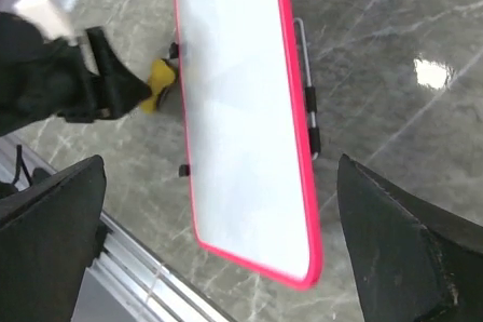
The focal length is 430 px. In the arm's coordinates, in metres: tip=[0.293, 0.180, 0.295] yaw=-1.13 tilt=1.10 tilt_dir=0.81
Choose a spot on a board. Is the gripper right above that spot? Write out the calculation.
Board: at (220, 216)
Where the gripper would land: (414, 164)
Offset right in the picture: about -0.144 m
Offset up in the picture: about -0.048 m
Picture right, in the arm's axes = (cos(yaw), sin(yaw)) = (cos(-1.13), sin(-1.13)) = (0.427, -0.904)
Picture up, in the arm's axes = (-sin(yaw), cos(yaw)) = (0.904, 0.427)
Move = offset right * picture right + offset up * picture up = -0.144 * (0.427, -0.904) + (-0.048) * (0.904, 0.427) = (-0.105, 0.110) m
Target = tip + move = (0.293, 0.180) + (-0.105, 0.110) = (0.188, 0.290) m
Distance to move = sqrt((-0.105)^2 + 0.110^2) = 0.152 m
Lined up (within 0.02 m)? 0.152 >= 0.02, so no
